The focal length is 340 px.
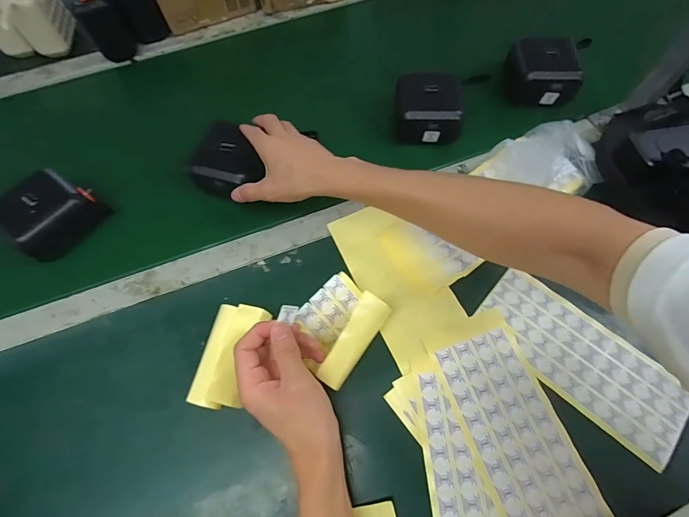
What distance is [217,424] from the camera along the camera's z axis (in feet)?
1.111

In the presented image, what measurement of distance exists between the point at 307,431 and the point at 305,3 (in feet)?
2.237

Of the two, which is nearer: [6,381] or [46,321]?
[6,381]

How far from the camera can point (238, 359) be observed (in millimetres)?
293

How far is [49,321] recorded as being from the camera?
0.392 m

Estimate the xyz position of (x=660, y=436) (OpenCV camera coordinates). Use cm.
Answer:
(29.8, 16.8, 32.5)

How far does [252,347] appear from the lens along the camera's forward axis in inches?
11.84

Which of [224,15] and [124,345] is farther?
[224,15]

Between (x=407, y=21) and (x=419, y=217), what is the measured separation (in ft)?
1.763

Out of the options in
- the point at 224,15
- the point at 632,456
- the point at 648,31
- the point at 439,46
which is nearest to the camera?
the point at 632,456

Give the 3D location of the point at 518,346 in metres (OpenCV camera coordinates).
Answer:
(0.184, 0.093, 0.365)

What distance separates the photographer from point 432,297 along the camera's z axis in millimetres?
385

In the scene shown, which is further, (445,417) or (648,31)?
(648,31)

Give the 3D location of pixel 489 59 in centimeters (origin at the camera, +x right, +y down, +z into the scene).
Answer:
(27.6, -37.8, 65.6)

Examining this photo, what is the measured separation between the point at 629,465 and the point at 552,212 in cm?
25.7

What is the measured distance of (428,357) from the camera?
1.185 feet

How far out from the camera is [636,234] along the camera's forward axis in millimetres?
229

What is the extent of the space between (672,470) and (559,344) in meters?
0.133

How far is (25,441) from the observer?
0.334m

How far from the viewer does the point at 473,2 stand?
0.619 m

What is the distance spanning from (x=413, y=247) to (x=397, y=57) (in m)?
0.502

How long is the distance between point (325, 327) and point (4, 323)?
1.191 ft

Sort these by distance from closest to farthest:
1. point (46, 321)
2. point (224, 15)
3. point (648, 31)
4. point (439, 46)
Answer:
point (46, 321) → point (648, 31) → point (224, 15) → point (439, 46)
